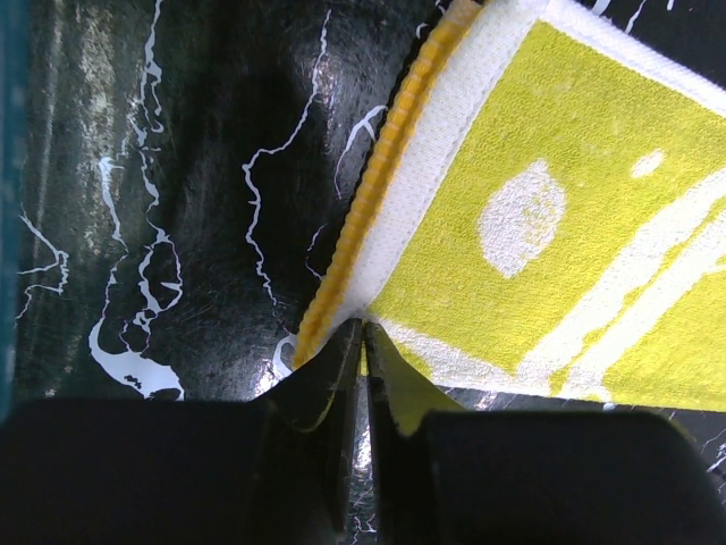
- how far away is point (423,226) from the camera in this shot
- I'd estimate 13.4 centimeters.
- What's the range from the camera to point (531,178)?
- Close to 13.5 centimeters.
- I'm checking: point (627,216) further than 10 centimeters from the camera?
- Yes
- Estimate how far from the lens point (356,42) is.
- About 10.5 centimeters.
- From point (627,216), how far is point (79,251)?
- I get 16.9 centimeters.
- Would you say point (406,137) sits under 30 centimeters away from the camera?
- Yes
